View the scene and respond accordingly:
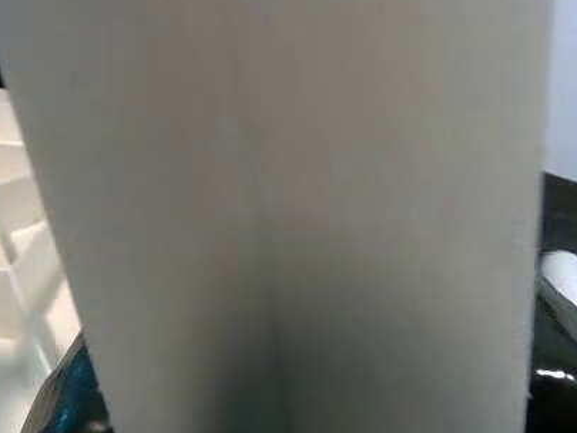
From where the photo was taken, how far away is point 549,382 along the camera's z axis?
6.3 centimetres

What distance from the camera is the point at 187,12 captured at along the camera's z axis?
0.136ft

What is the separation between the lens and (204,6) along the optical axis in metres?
0.041

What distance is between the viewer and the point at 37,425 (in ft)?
0.201

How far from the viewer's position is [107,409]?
0.198 ft

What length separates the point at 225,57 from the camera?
43mm
